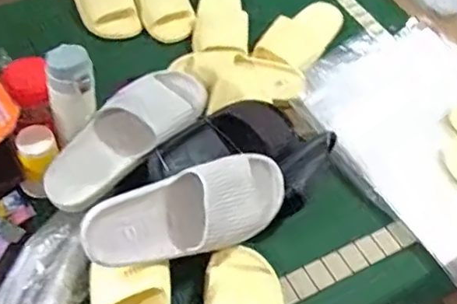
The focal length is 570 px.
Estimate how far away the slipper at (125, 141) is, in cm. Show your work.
Opposite edges: (47, 198), (196, 77)
True size parallel to the image plane ≈ 27.6 cm
Size in the image = sqrt((196 - 47)^2 + (198 - 77)^2) = 192 px
Distance from the camera = focal length * true size / size in the image = 570 * 27.6 / 192 = 81.9 cm
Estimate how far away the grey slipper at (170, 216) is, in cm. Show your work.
Opposite edges: (82, 247), (285, 183)
True size parallel to the image plane ≈ 28.6 cm
Size in the image = sqrt((285 - 82)^2 + (247 - 183)^2) = 213 px
Distance from the camera = focal length * true size / size in the image = 570 * 28.6 / 213 = 76.5 cm
